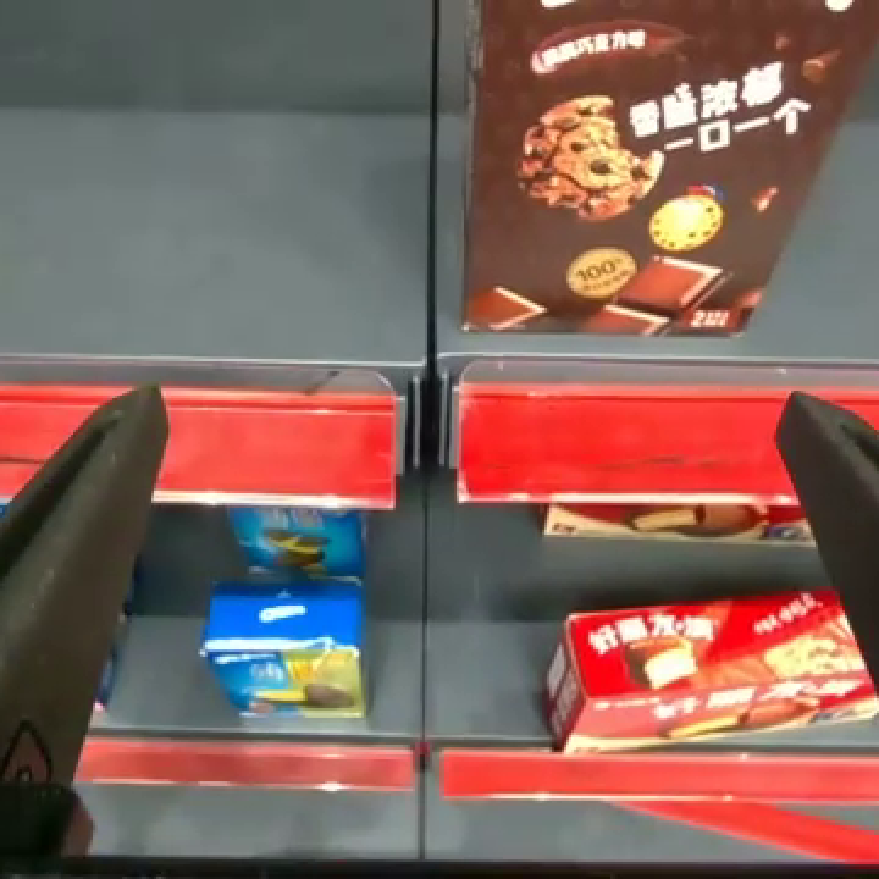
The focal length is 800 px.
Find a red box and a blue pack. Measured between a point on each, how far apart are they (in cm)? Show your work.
Red box: pixel (672, 672), depth ≈ 49.9 cm
Blue pack: pixel (282, 638), depth ≈ 49.7 cm
Offset in the image plane ≈ 24.5 cm
Depth offset = 49.9 − 49.7 = 0.2 cm
Straight-line distance = √(offset in the image plane² + depth offset²) = √(24.5² + 0.2²) = 24.5 cm
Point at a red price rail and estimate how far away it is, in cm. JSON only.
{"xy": [579, 430], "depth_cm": 25.1}
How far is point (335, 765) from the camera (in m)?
0.594
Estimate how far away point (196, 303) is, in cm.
26.7
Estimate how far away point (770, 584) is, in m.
0.651
